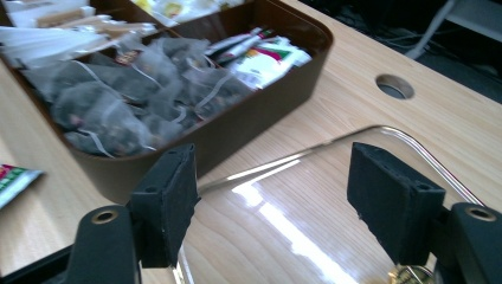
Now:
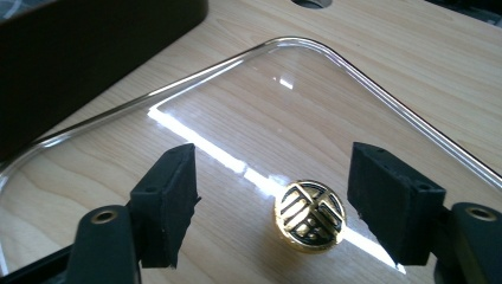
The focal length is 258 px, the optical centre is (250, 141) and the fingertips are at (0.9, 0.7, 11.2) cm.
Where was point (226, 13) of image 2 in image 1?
[327, 93]
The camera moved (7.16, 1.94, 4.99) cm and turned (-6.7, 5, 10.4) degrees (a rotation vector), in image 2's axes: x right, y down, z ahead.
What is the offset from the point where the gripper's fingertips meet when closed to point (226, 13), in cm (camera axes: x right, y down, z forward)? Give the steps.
Match in image 1: (327, 93)
Lens distortion: small
Corrected for the turn = (327, 93) rotated by (6.7, -5, -10.4) degrees = (292, 51)
Parallax in x = 292 - 226 = 66 px
Pixels from centre = 292 - 250 = 42 px
Depth = (focal length · move right - pixels from centre · move ahead) / parallax = (258 · 7.16 - 42 · 4.99) / 66 = (1847.28 - 209.58) / 66 = 1637.7 / 66 = 24.8 cm
Right of the camera = (x - centre x) · depth / focal length = (226 - 250) · 24.8 / 258 = -2.3 cm
Down from the camera = (y - centre y) · depth / focal length = (13 - 141) · 24.8 / 258 = -12.3 cm
Offset = (right, down, depth) - fingertips = (-2.3, -12.3, 24.8) - (0.9, 0.7, 11.2) = (-3.2, -13.0, 13.6) cm
Would closing now pinch that exact spot? no
